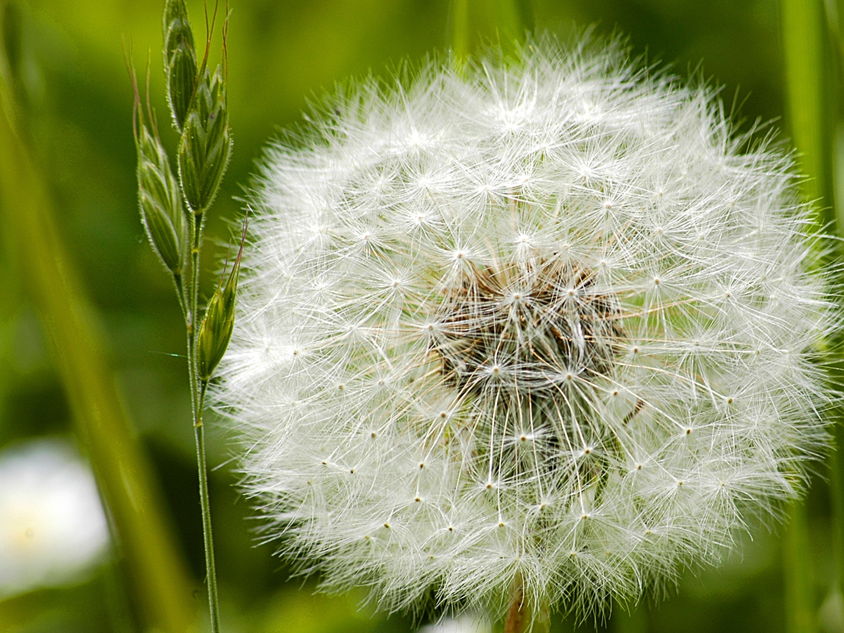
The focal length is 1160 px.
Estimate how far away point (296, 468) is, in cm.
9.3
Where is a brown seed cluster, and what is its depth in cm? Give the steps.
Location: (527, 328)
Edge pixels: (432, 337), (619, 321)
Apparent span = √((619 − 432)² + (337 − 321)²) = 188 px
True span ≈ 1.5 cm
Distance = focal length × true span / apparent span = 1160 × 1.5 / 188 = 9.3 cm
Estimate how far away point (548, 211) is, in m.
0.094
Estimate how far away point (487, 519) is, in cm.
8.8
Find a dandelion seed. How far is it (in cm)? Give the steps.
Location: (530, 336)
Edge pixels: (220, 399), (836, 268)
Apparent span = √((836 − 220)² + (399 − 268)²) = 630 px
True span ≈ 5.0 cm
Distance = focal length × true span / apparent span = 1160 × 5.0 / 630 = 9.2 cm
